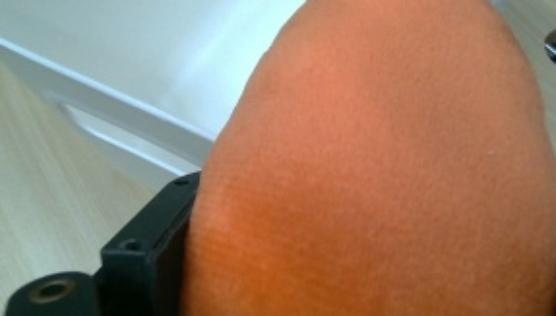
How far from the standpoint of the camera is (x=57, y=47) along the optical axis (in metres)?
0.232

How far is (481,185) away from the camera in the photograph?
0.196ft

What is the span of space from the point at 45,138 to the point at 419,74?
31.4cm

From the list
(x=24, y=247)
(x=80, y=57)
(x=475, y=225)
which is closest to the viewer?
(x=475, y=225)

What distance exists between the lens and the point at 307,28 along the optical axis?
7.0cm

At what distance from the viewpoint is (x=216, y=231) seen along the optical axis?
0.066 meters

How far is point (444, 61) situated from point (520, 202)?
0.025 meters

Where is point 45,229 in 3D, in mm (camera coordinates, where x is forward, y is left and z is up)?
(285, 147, -46)

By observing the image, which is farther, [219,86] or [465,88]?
[219,86]

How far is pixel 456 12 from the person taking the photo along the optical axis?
68mm

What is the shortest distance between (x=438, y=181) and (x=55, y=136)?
314mm

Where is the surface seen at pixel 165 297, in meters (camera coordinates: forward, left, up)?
(0.068, 0.017, -0.022)

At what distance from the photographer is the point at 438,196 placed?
5.9 cm

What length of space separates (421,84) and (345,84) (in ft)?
0.038

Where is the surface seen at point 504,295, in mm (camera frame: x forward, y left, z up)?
(58, -33, -20)

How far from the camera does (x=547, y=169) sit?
65mm

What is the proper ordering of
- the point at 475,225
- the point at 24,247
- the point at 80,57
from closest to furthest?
1. the point at 475,225
2. the point at 80,57
3. the point at 24,247

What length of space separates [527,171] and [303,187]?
0.036m

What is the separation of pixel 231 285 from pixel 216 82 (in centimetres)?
26.7

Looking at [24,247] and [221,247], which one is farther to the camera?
[24,247]

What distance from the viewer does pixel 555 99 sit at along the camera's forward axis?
29.5cm

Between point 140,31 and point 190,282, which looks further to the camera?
point 140,31

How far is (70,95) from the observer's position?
167 mm
